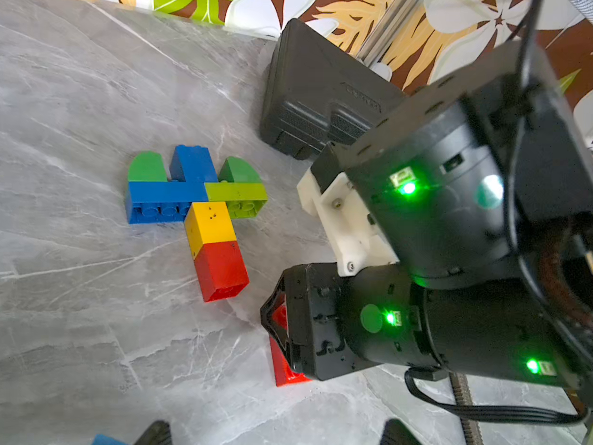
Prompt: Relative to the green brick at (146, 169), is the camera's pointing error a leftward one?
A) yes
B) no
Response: B) no

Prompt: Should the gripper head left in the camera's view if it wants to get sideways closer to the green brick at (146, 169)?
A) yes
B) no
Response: A) yes

